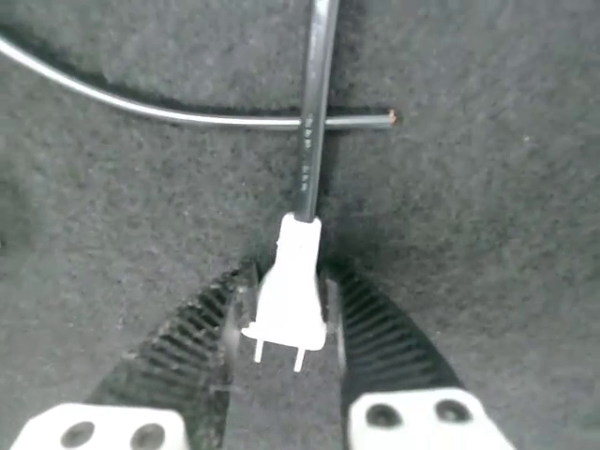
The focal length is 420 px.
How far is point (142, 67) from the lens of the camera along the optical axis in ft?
0.285

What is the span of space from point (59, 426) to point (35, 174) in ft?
0.197

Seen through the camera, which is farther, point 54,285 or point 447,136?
point 54,285

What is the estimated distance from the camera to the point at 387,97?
0.086 meters

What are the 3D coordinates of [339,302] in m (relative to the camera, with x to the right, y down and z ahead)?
(0.011, 0.020, 0.104)

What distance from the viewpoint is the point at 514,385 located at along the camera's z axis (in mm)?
133

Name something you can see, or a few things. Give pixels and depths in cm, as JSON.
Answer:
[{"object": "white two-prong plug", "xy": [292, 313], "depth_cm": 11.3}]

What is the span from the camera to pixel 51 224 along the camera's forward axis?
0.113 meters

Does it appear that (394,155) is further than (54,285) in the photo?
No

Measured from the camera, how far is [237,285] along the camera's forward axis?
10.8 centimetres

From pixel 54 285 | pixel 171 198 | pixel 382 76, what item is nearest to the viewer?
pixel 382 76

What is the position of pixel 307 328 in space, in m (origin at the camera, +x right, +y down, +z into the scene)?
(0.004, 0.029, 0.114)

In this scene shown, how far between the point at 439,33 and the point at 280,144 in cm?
3.8

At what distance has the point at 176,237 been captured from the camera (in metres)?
0.111

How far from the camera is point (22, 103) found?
3.69 inches

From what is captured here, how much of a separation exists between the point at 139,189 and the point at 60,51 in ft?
0.110

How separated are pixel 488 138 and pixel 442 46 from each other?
0.022m

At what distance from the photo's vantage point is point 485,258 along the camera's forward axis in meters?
0.106
